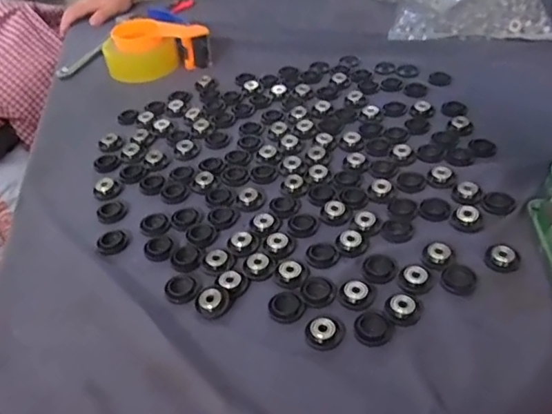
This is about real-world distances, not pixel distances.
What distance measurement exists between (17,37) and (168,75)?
39.8 centimetres

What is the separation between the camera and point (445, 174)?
0.63 metres

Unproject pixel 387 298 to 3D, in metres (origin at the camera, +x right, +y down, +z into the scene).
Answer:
(0.104, 0.085, 0.511)

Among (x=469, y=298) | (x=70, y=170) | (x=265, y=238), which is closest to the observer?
(x=469, y=298)

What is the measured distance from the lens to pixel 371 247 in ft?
1.84

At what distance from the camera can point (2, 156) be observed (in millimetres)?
1033

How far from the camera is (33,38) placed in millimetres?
1081

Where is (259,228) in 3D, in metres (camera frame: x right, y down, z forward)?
(-0.018, 0.023, 0.590)

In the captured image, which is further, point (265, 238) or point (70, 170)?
point (70, 170)

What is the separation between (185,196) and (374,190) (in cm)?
21.9

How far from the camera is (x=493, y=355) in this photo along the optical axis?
1.482ft

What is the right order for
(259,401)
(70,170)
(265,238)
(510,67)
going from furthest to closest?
(510,67), (70,170), (265,238), (259,401)

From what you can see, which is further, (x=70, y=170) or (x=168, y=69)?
(x=168, y=69)

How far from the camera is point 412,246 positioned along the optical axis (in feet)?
1.83

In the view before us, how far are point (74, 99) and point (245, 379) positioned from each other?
552mm

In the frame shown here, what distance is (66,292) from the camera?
53.2 centimetres

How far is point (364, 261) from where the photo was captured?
54.8 cm

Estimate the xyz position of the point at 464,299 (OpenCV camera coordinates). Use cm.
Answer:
(17.3, 8.5, 50.5)

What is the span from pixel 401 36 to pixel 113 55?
0.47 m

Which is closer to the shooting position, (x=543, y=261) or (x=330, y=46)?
(x=543, y=261)

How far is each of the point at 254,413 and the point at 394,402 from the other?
11.2cm

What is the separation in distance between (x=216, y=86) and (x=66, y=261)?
393 mm

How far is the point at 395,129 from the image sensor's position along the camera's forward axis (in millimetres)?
712
